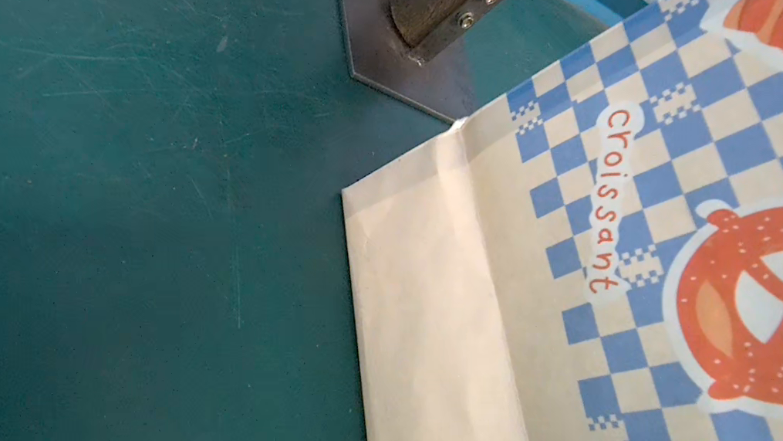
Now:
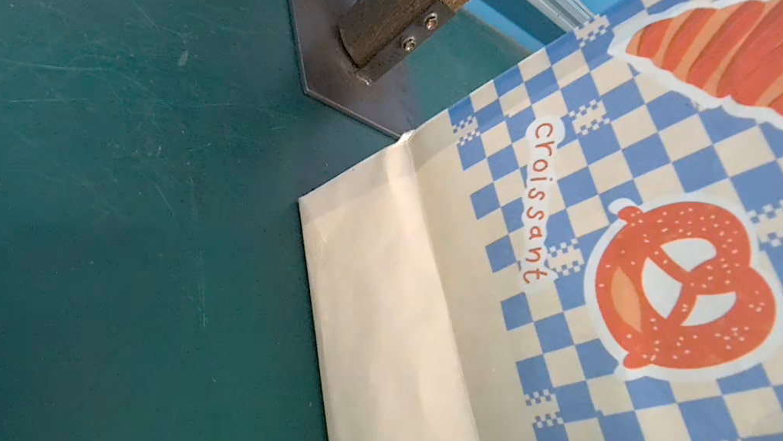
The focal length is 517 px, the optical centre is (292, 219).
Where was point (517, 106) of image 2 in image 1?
[587, 91]
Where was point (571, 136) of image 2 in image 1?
[651, 125]
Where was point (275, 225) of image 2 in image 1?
[316, 219]
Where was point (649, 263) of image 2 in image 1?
[746, 277]
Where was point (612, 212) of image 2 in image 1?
[700, 216]
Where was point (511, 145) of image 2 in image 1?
[578, 135]
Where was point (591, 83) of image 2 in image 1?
[678, 62]
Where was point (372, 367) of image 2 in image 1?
[416, 376]
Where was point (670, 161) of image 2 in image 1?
[777, 157]
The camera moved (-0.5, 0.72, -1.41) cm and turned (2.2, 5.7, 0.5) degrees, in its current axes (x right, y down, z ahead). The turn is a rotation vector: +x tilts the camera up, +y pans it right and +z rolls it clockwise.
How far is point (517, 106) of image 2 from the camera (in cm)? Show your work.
In image 1: (587, 91)
Lens distortion: small
Without the rotation = (587, 91) rotated by (-2.2, -5.7, -0.5) degrees = (519, 115)
Parallax in y = 115 − 106 = 9 px, too small to triangulate
Depth by eye ≈ 20.4 cm
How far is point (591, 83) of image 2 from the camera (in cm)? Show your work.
In image 1: (678, 62)
Lens distortion: small, but non-square pixels can throw off triangulation
Depth by eye ≈ 18.7 cm
